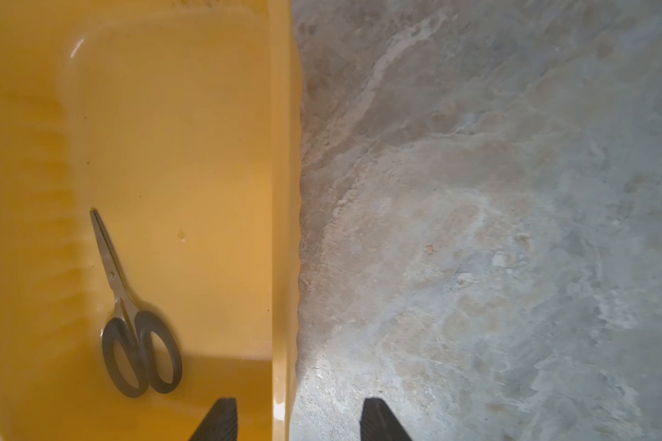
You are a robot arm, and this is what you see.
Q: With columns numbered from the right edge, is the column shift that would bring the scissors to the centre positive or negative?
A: negative
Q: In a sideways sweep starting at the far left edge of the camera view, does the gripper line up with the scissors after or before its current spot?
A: before
